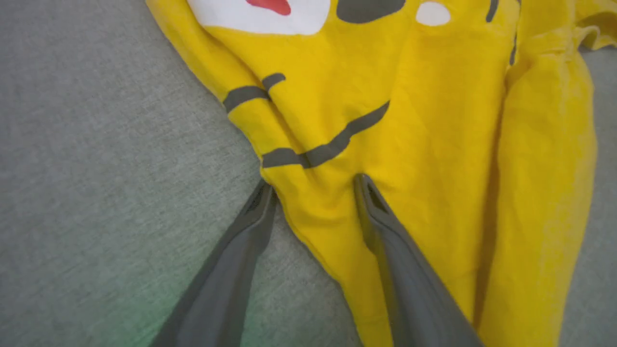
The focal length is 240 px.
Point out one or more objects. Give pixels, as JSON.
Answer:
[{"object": "garment", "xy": [434, 144]}]

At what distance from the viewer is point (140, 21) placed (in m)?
0.100

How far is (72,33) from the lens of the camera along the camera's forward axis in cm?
9.0

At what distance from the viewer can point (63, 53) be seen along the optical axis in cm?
8.8

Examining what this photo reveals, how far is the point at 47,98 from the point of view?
0.277 feet
